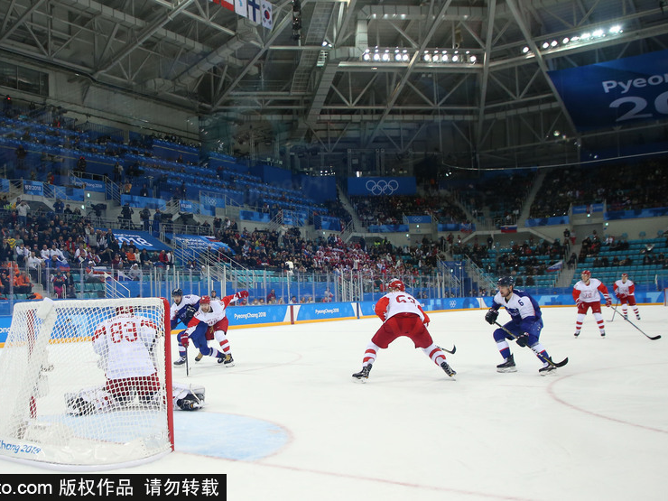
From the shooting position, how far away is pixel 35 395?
15.7ft

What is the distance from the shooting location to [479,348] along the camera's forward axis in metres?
12.1

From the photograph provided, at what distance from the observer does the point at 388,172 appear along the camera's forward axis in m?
47.3

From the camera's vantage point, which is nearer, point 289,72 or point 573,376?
point 573,376

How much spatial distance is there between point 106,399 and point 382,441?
2340 millimetres

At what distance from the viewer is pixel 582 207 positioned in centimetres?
3977

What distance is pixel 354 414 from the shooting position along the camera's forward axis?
19.2 feet

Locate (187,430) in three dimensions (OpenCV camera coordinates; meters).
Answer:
(-1.24, 1.52, 5.22)

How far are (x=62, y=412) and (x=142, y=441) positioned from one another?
5.35 ft

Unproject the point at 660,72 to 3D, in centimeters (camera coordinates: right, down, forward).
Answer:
(1728, -942, 3288)

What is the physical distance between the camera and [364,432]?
5076mm

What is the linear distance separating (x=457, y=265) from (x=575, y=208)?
9.36 m

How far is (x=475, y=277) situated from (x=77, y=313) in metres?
33.5

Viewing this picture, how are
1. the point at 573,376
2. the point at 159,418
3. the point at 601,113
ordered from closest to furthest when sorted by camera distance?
the point at 159,418 → the point at 573,376 → the point at 601,113

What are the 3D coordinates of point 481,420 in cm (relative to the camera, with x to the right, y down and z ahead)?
(131, 150, 548)

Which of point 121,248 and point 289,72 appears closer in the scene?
point 121,248

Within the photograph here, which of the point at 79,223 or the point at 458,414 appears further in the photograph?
the point at 79,223

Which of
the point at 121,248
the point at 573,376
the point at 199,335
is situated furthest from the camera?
the point at 121,248

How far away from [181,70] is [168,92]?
6.34 ft

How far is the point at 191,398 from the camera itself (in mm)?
6029

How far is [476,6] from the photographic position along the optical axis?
31554 mm

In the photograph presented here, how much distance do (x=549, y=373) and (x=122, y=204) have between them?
943 inches

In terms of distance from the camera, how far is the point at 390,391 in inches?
285
